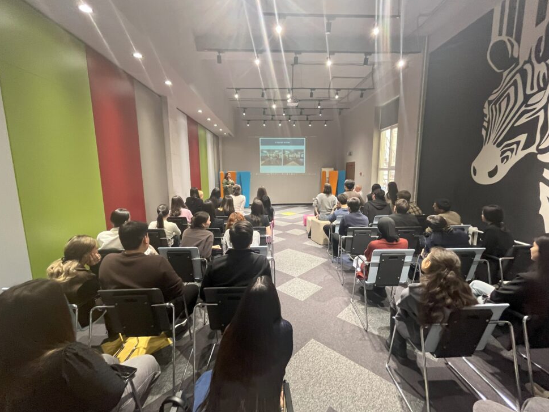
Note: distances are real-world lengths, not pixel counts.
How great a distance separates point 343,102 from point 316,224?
6.29 meters

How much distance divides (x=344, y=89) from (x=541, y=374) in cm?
783

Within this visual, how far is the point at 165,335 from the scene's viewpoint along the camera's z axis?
7.38 ft

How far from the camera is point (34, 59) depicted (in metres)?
2.39

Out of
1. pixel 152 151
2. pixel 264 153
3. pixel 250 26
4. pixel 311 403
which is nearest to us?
pixel 311 403

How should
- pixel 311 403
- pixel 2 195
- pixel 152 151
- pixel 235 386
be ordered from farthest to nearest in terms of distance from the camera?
pixel 152 151
pixel 2 195
pixel 311 403
pixel 235 386

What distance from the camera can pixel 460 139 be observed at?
3834mm

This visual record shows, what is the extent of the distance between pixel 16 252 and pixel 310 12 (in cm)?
505

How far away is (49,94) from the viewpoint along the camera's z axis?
2.56 metres

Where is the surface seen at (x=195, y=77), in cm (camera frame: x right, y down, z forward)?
(-171, -279, 495)

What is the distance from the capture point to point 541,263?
1.56 metres

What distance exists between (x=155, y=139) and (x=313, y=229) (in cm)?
420

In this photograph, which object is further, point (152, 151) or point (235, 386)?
point (152, 151)

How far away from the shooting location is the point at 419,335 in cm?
162

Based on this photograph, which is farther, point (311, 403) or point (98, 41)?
point (98, 41)

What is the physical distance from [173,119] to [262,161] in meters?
5.77

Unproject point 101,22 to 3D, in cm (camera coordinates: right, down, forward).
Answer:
(-199, -212, 264)

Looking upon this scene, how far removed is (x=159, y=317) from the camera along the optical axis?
1690 millimetres

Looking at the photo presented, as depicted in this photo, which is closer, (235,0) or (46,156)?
(46,156)

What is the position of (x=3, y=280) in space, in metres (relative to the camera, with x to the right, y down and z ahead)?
(-2.45, 0.67, 2.08)

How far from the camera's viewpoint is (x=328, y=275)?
12.1ft

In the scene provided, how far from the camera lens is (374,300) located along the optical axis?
9.76 feet

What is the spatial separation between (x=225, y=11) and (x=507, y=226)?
533cm
